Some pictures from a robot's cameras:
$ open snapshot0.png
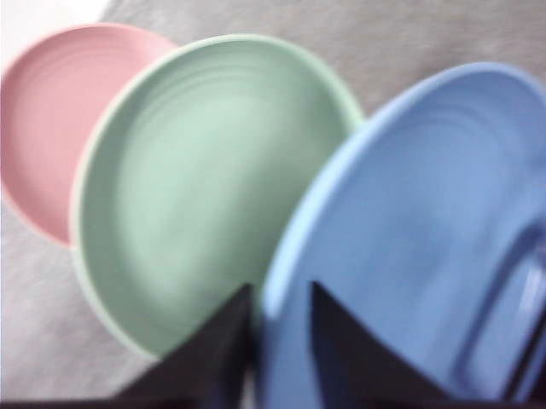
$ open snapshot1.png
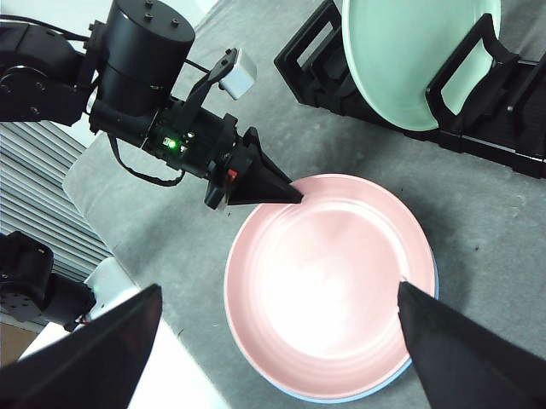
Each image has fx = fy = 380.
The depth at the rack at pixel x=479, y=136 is 14.5 inches.
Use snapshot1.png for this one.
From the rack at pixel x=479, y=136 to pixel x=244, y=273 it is 10.6 inches.
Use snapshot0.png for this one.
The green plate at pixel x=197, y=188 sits 8.8 inches from the camera.
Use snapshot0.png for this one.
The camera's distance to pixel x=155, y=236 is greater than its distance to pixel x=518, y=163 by 1.4 inches.
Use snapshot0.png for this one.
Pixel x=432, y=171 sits 6.0 inches from the camera.
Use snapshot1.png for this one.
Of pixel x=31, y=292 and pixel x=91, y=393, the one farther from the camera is pixel x=31, y=292.
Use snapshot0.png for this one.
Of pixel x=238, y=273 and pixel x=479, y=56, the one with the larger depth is pixel x=479, y=56.
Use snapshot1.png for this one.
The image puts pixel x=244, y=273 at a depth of 16.1 inches.
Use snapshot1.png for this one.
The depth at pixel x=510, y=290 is 12.2 inches.
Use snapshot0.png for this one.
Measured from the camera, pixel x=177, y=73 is 7.3 inches away.
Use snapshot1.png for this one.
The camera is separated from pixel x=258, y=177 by 14.6 inches.
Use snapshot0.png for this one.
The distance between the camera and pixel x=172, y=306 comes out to 8.7 inches.
